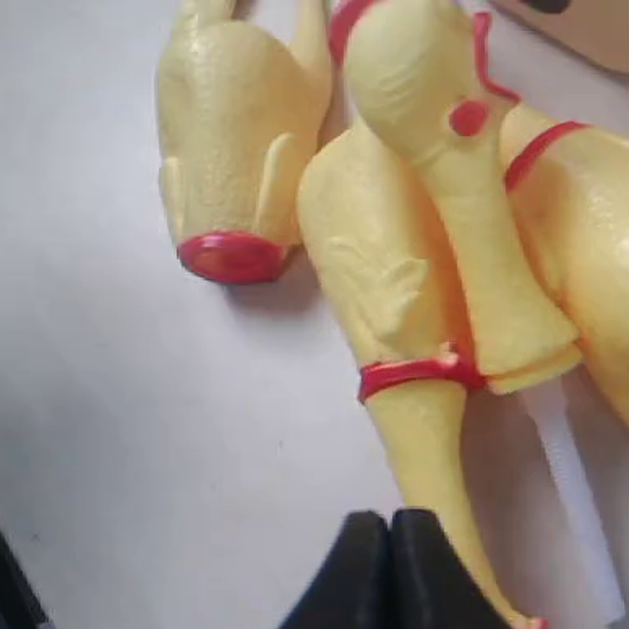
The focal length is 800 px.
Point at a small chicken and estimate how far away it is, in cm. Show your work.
Position in the image: (242, 96)
Opposite edges: (161, 141), (316, 141)
Apparent span = 316 - 161 = 155 px
Real span ≈ 7.8 cm
Distance = focal length · real span / apparent span = 800 · 7.8 / 155 = 40.3 cm
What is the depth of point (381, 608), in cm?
9.3
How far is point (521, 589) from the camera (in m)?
0.331
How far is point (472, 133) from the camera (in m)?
0.294
